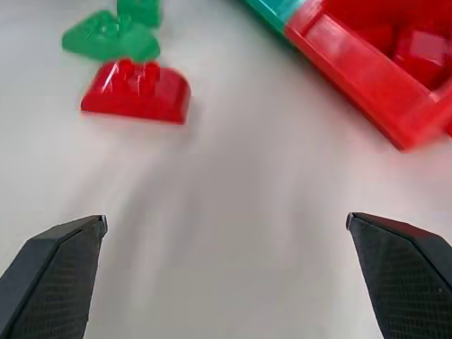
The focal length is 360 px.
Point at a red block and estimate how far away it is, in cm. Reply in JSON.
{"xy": [137, 90], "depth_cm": 20.4}
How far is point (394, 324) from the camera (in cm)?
8.0
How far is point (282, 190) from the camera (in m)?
0.192
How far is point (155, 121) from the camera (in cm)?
21.9
